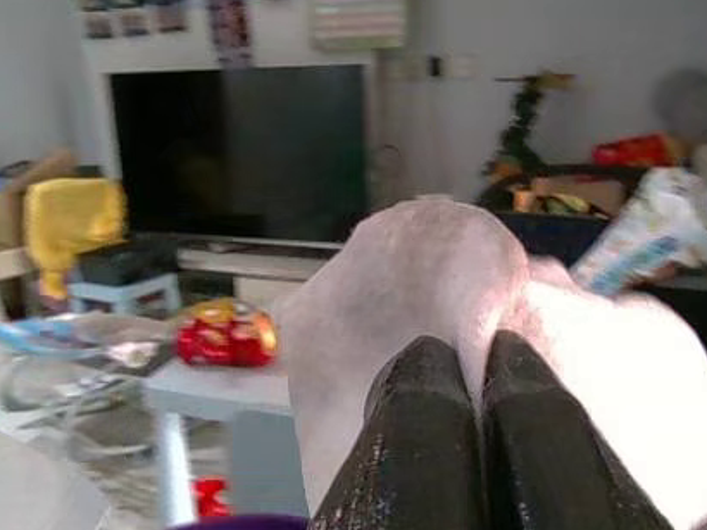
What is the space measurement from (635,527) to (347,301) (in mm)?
76

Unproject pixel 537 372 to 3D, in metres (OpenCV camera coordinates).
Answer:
(0.021, 0.012, 0.078)

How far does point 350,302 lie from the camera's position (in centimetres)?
12.7

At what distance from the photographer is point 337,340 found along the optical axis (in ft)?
0.415

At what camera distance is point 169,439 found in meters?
1.212

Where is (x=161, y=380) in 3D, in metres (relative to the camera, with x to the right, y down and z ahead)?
(-0.327, 0.197, 1.205)

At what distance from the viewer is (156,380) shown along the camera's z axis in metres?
1.207

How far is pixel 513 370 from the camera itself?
0.079 meters

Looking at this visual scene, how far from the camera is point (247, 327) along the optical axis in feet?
4.026

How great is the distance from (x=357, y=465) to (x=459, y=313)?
0.037 meters

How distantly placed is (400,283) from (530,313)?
22 millimetres

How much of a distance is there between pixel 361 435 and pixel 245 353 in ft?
3.838

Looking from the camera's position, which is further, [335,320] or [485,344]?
[335,320]

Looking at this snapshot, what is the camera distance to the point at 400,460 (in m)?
0.063

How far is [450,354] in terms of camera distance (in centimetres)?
8.7

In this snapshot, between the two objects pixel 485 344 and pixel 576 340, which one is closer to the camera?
pixel 485 344

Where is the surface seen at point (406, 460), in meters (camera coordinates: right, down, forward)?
(0.005, 0.018, 0.063)

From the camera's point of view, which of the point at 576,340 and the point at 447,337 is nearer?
the point at 447,337

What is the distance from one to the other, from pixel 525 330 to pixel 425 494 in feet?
0.188

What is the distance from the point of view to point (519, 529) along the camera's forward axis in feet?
0.193
